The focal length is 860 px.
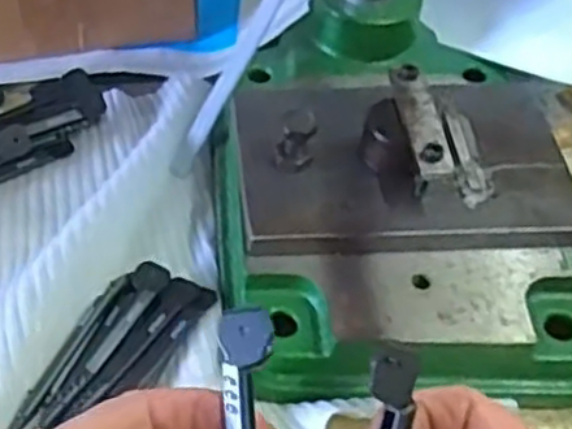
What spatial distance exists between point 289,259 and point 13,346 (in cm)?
12.9

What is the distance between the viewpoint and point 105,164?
1.523 feet

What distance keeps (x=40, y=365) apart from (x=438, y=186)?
19.6cm

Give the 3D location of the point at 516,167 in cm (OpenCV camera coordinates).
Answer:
(10.2, -2.1, 42.0)

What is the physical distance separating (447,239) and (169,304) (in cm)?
12.7

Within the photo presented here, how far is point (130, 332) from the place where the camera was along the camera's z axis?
0.380 m

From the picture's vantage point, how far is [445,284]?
390mm

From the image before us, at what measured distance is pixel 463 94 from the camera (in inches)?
17.82

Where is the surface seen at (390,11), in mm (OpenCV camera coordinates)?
(54, -111, 494)

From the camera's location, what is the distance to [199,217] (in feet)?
1.462

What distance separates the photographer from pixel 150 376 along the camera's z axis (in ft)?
1.193

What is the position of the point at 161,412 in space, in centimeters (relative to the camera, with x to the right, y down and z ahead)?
(-3.6, 5.8, 24.6)

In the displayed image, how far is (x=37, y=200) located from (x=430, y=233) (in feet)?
0.654

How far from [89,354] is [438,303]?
0.499 feet

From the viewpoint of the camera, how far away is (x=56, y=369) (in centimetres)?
36.7

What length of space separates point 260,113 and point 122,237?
0.091 m

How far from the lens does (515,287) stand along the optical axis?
0.390 m

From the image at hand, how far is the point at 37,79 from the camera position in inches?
19.67
